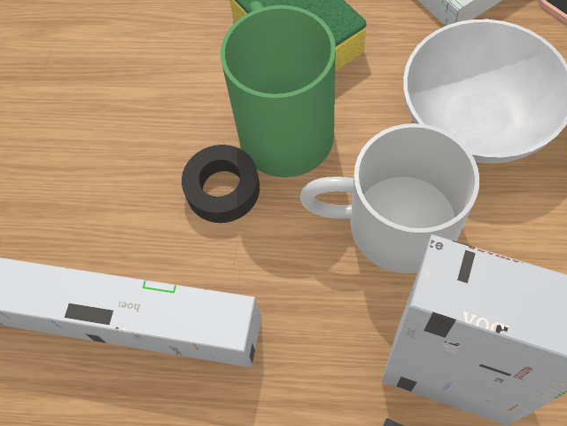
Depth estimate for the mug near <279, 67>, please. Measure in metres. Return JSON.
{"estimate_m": 0.52}

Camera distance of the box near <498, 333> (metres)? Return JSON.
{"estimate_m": 0.29}

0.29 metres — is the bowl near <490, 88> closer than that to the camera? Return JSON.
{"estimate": false}

